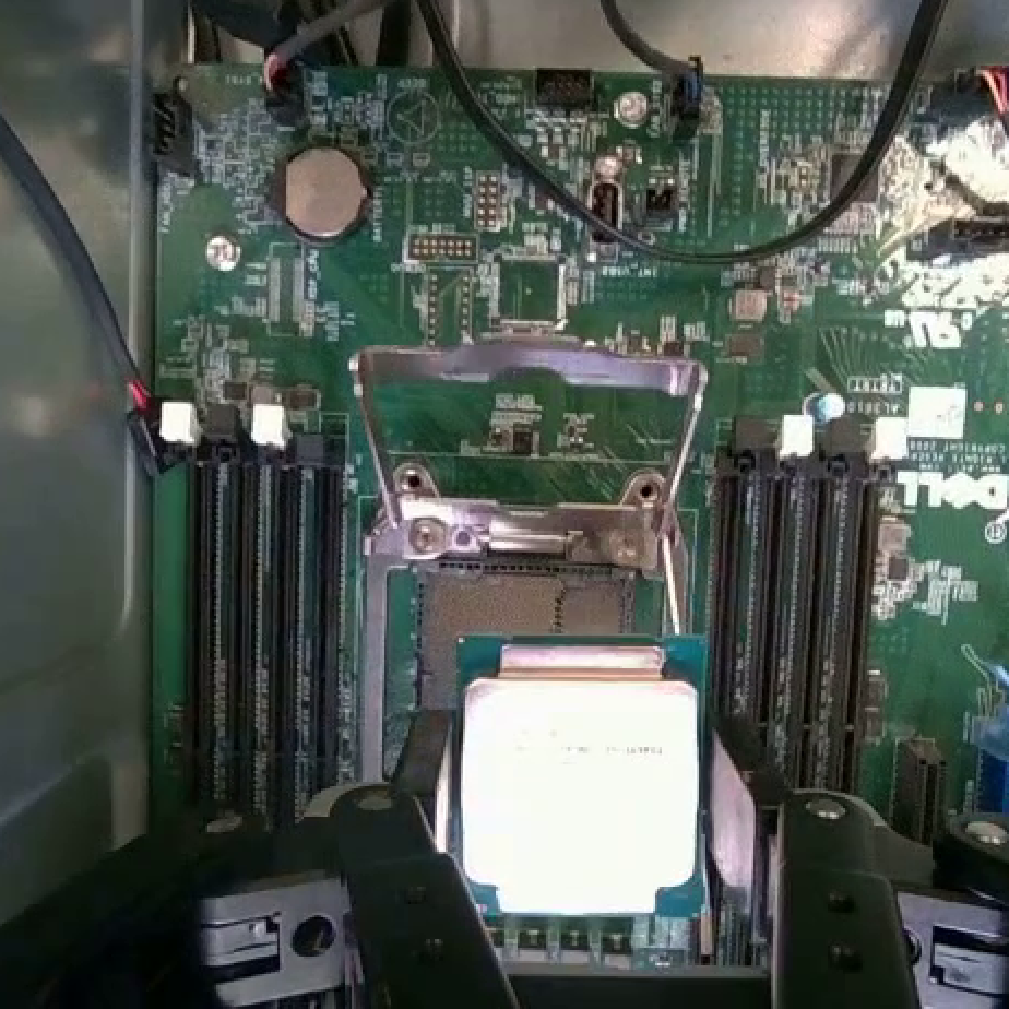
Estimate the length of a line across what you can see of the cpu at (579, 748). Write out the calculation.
Real span ~ 4.5 cm
Edges: (578, 917), (581, 639)
Span in pixels = sqrt((581 - 578)**2 + (917 - 639)**2) = 278 px
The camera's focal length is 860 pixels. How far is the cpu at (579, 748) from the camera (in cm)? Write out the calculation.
Distance = focal length * real span / span in pixels = 860 * 4.5 / 278 = 13.9 cm
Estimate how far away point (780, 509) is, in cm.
20.1
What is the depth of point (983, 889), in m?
0.094
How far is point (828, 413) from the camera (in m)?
0.194
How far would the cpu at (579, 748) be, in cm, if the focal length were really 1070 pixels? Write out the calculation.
Distance = focal length * real span / span in pixels = 1070 * 4.5 / 278 = 17.3 cm
